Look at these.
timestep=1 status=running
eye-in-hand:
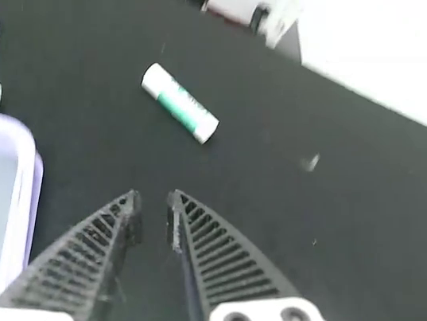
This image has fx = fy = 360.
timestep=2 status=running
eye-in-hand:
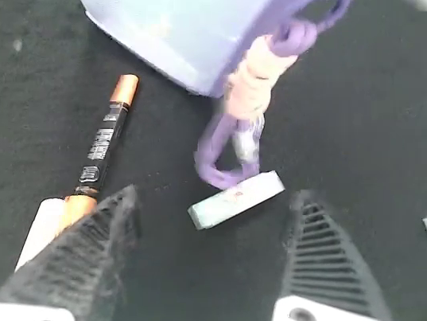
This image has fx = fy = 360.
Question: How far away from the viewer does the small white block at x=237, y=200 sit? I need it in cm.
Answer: 23.7cm

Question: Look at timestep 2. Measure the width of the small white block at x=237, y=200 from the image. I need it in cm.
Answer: 1.7cm

